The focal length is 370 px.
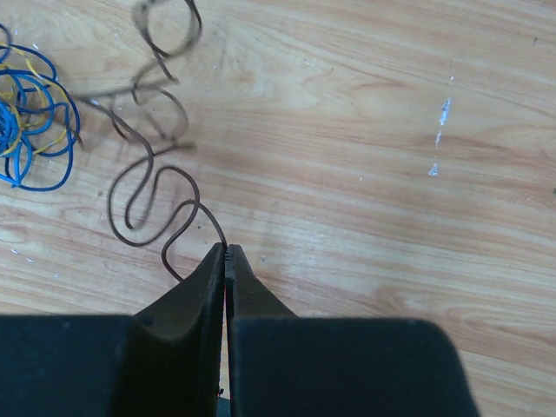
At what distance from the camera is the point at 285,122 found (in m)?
0.20

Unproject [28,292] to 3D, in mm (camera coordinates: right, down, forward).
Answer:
(-138, 46, 193)

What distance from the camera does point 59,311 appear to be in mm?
194

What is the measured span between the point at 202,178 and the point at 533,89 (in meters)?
0.18

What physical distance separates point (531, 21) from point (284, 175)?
156 millimetres

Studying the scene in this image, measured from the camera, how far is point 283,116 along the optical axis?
0.20 m

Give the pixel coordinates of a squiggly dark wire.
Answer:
[111,201]

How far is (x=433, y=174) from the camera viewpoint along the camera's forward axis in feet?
0.68

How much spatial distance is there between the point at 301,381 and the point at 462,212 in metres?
0.20

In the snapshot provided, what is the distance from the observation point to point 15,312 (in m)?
0.19

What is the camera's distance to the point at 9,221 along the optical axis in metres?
0.19

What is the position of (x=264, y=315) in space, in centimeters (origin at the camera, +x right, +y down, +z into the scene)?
(-0.3, 2.3, 8.0)

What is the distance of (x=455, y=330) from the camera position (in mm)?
206

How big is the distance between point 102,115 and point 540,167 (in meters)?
0.24

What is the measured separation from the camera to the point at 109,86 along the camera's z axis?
0.648 ft
